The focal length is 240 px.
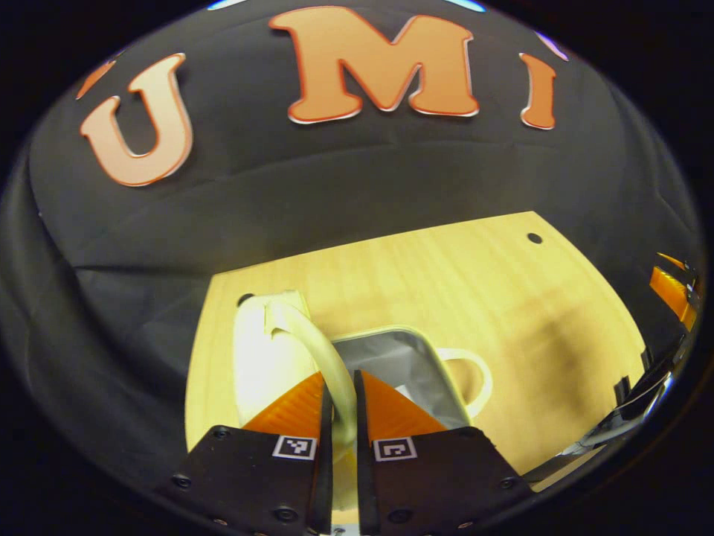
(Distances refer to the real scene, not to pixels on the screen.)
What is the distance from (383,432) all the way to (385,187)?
48.5cm

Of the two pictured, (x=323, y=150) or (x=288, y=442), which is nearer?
(x=288, y=442)

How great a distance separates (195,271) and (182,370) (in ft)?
1.97

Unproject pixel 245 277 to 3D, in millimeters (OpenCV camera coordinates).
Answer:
(-327, 30, 641)

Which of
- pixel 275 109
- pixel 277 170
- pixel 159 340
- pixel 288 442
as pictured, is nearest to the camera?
pixel 288 442

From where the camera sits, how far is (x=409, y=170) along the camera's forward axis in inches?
17.80

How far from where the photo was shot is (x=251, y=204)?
0.45 m

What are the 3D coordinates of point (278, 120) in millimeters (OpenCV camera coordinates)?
(-131, -291, 320)

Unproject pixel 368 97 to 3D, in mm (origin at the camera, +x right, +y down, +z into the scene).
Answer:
(25, -333, 312)

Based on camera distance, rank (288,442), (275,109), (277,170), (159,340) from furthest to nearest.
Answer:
(159,340)
(277,170)
(275,109)
(288,442)

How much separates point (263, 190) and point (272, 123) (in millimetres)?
164

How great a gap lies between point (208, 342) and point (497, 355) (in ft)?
2.15

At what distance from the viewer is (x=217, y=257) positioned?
541 millimetres

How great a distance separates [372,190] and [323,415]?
0.47 m

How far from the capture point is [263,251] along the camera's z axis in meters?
0.57

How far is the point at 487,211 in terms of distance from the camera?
60.3 cm

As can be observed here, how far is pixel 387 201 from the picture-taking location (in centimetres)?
50.9

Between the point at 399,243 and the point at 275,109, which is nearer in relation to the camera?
the point at 275,109

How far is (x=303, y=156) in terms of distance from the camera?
0.40m

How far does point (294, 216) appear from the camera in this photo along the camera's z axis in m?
0.51

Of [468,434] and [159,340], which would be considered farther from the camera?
[159,340]

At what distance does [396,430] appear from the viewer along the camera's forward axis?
7.7 cm

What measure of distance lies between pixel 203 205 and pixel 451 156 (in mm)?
547
